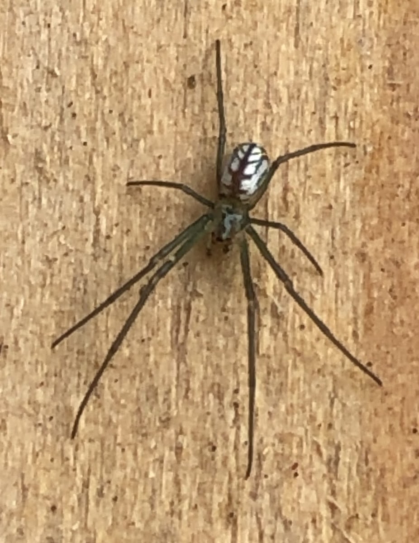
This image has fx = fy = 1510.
(1) The spider — how wide is it in reality?
Solution: 2 centimeters
